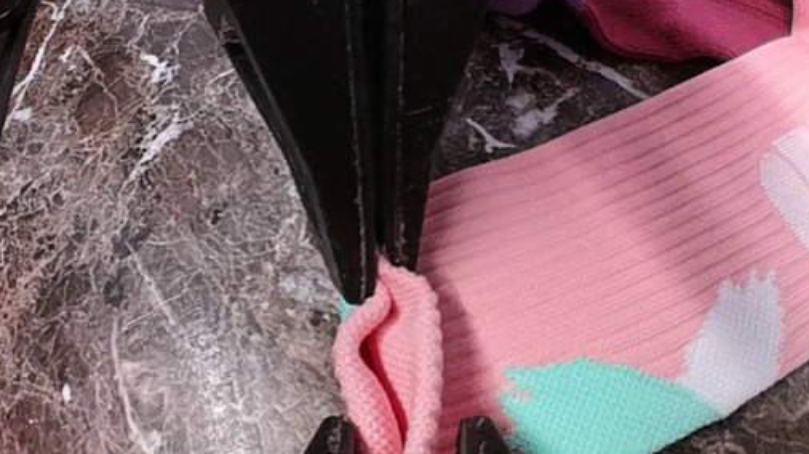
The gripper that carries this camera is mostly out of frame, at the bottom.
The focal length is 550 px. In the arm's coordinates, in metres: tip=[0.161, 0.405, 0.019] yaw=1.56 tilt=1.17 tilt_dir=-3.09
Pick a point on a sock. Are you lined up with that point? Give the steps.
Sock: pixel (633, 272)
Where the gripper would land if lowered straight down: (408, 439)
Gap right in the image ≈ 0.051 m
Gap up in the image ≈ 0.036 m
Image right, in the arm's axes = (cos(yaw), sin(yaw)) = (cos(1.56), sin(1.56)) = (0.011, 1.000)
Image up, in the arm's axes = (-sin(yaw), cos(yaw)) = (-1.000, 0.011)
Move = gap right × image right + gap up × image up = 0.051 × (0.011, 1.000) + 0.036 × (-1.000, 0.011) = (-0.035, 0.051) m
Target = tip + move = (0.161, 0.405) + (-0.035, 0.051) = (0.126, 0.456) m
Distance to move = √((-0.035)² + 0.051²) = 0.062 m
Lined up (within 0.02 m)? 0.062 ≥ 0.02, so no
